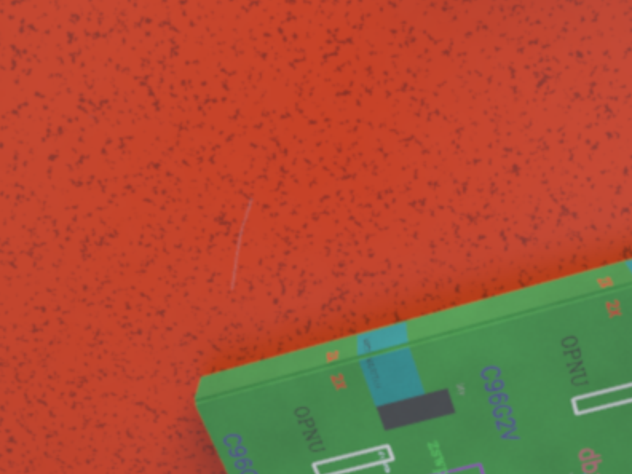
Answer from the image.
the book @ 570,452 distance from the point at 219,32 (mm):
137
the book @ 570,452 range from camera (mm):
225
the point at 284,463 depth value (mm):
230
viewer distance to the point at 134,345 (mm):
232
